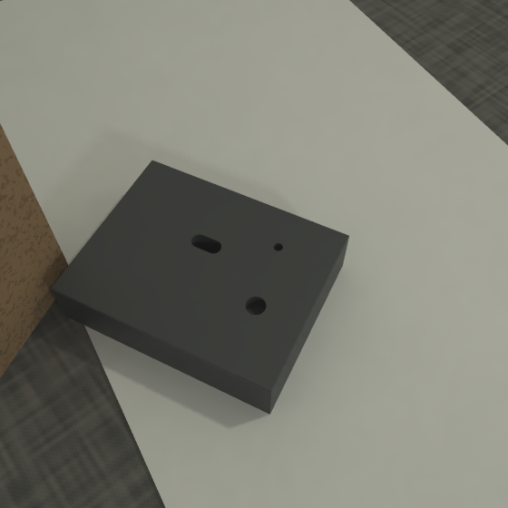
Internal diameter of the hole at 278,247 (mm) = 4
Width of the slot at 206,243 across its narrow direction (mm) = 8
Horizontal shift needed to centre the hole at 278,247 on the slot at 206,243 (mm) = 34
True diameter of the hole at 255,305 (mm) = 9
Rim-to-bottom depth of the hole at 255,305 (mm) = 8
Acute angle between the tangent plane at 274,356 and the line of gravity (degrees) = 90
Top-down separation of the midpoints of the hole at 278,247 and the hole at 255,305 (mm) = 34
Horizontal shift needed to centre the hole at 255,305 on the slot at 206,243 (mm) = 41
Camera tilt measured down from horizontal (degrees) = 56
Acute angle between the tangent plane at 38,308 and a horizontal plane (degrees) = 90
